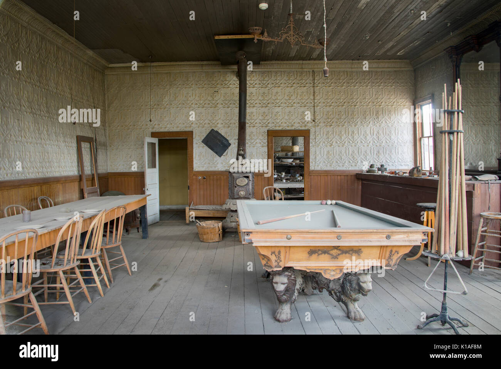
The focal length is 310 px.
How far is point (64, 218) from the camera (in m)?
3.436
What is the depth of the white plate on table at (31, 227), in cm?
290.0
